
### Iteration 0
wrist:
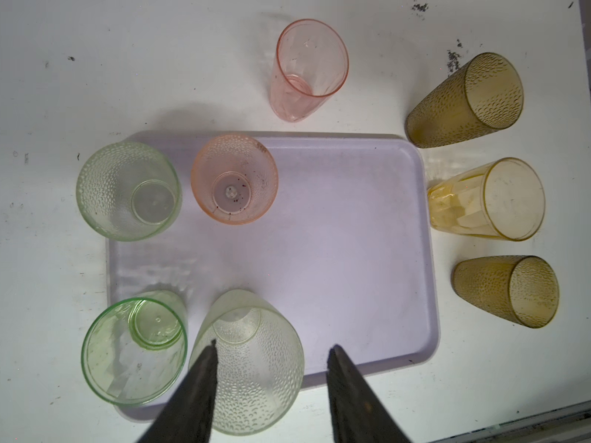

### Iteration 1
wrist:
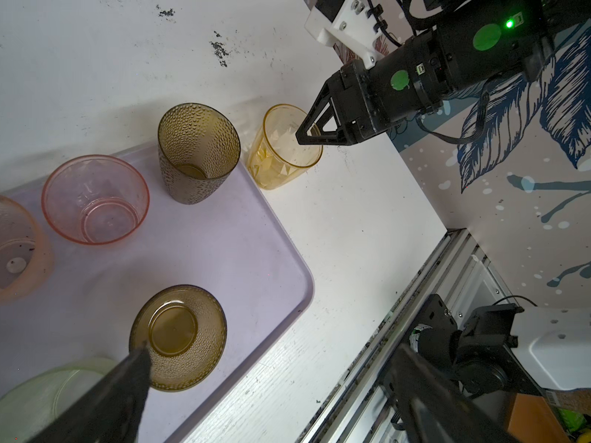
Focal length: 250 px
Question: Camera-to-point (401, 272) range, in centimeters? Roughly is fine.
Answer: About 46 cm

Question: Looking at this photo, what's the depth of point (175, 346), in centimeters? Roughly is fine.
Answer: About 25 cm

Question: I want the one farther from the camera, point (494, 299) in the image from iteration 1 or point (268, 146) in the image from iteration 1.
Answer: Point (494, 299) in the image from iteration 1

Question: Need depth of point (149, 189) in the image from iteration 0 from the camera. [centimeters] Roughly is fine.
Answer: About 25 cm

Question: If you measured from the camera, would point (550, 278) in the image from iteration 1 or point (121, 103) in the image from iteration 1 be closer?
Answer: Point (121, 103) in the image from iteration 1

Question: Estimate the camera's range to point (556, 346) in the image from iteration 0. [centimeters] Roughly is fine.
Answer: About 42 cm

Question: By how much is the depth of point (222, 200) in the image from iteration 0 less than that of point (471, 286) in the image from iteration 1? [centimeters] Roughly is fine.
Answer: 28 cm

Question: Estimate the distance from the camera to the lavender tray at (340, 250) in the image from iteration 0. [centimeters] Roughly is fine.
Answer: About 32 cm

